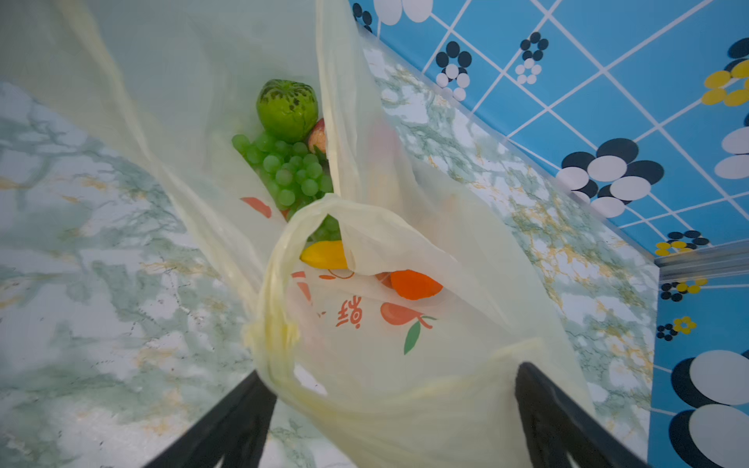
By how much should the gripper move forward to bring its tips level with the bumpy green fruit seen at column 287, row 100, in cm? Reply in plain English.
The forward offset of the bumpy green fruit seen at column 287, row 100 from the gripper's fingertips along the tool axis is 27.0 centimetres.

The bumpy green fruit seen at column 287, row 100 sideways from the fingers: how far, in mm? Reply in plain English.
The lateral move that lines the hand up with the bumpy green fruit seen at column 287, row 100 is 121 millimetres left.

